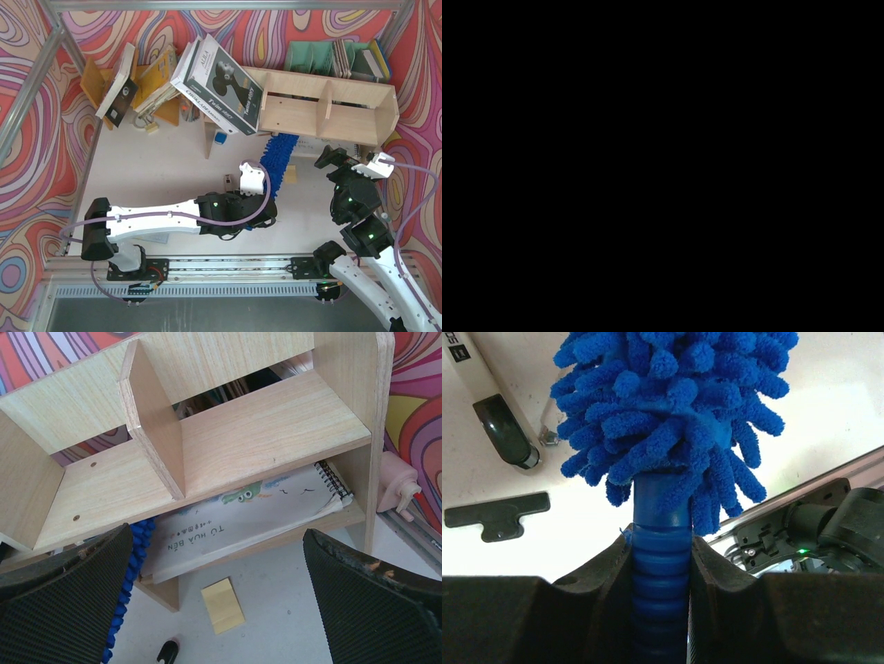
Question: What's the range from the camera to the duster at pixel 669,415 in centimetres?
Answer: ~9.5 cm

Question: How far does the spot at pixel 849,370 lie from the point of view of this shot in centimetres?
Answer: ~39.2 cm

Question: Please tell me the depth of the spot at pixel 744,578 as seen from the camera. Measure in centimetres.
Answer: ~7.7 cm

